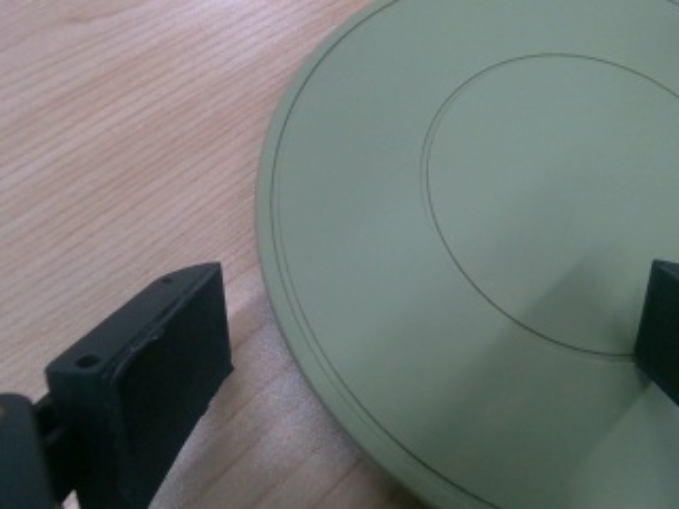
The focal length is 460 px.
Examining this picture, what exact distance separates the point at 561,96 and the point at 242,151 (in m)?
0.08

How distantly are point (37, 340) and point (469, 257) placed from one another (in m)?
0.10

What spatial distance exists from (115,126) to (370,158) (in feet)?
0.25

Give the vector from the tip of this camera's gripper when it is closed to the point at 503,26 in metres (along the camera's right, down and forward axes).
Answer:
(0.024, -0.069, 0.008)

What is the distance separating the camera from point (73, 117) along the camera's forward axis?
0.433 feet

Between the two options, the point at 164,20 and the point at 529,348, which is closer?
the point at 529,348

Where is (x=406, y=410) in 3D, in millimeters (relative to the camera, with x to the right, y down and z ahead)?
(14, 31, 92)

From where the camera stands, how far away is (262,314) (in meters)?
0.11

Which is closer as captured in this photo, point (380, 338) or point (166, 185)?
point (380, 338)

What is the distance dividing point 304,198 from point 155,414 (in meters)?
0.05

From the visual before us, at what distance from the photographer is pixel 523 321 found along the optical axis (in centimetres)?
8.7

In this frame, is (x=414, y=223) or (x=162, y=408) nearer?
(x=162, y=408)

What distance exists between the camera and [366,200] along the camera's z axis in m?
0.10

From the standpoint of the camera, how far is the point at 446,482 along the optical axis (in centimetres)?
8.2

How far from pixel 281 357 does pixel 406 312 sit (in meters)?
0.03

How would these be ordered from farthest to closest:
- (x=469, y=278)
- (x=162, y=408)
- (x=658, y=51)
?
(x=658, y=51)
(x=469, y=278)
(x=162, y=408)

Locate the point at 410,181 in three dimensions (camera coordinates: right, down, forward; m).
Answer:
(0.016, -0.016, 0.099)

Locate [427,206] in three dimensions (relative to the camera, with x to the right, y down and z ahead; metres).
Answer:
(0.019, -0.010, 0.097)

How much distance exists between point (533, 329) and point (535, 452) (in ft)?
0.07

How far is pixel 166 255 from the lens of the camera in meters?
0.12

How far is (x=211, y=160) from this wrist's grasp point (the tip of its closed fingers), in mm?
65

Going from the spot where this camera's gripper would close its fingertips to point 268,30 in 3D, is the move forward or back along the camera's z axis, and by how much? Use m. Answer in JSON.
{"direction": "forward", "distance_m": 0.032}

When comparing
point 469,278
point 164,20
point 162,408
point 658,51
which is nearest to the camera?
point 162,408

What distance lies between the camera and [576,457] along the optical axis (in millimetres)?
78

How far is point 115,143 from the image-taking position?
0.13 meters

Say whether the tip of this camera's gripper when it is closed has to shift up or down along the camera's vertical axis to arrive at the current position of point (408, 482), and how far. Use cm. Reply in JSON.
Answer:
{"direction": "down", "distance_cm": 3.6}

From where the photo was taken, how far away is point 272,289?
0.318 feet
